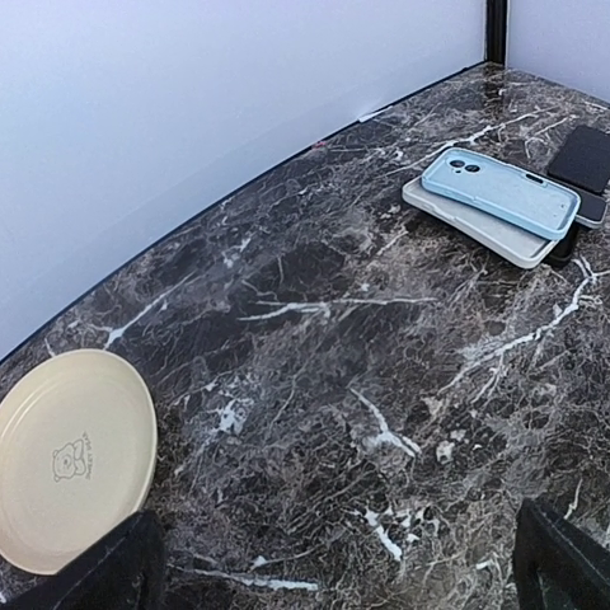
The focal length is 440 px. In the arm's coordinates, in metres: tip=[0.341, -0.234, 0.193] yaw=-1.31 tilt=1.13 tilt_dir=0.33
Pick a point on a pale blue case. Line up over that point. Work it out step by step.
Pale blue case: pixel (500, 191)
Spot straight below the gripper: (380, 586)
Error right in the image ≈ 0.141 m
Error up in the image ≈ 0.319 m
Image right, in the arm's axes = (cos(yaw), sin(yaw)) = (cos(-1.31), sin(-1.31)) = (0.258, -0.966)
Image up, in the arm's axes = (-sin(yaw), cos(yaw)) = (0.966, 0.258)
Move = error right × image right + error up × image up = 0.141 × (0.258, -0.966) + 0.319 × (0.966, 0.258) = (0.345, -0.054) m
Goal = tip + move = (0.341, -0.234) + (0.345, -0.054) = (0.686, -0.288) m
Distance to move = √(0.345² + (-0.054)²) = 0.349 m
Lined up before the move (within 0.02 m)? 0.349 ≥ 0.02, so no
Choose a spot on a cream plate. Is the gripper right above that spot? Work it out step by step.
Cream plate: pixel (61, 458)
Spot straight below the gripper: (380, 586)
Error right in the image ≈ -0.260 m
Error up in the image ≈ 0.085 m
Image right, in the arm's axes = (cos(yaw), sin(yaw)) = (cos(-1.31), sin(-1.31)) = (0.258, -0.966)
Image up, in the arm's axes = (-sin(yaw), cos(yaw)) = (0.966, 0.258)
Move = error right × image right + error up × image up = -0.260 × (0.258, -0.966) + 0.085 × (0.966, 0.258) = (0.015, 0.273) m
Goal = tip + move = (0.341, -0.234) + (0.015, 0.273) = (0.356, 0.039) m
Distance to move = √(0.015² + 0.273²) = 0.273 m
Lined up (within 0.02 m)? 0.273 ≥ 0.02, so no
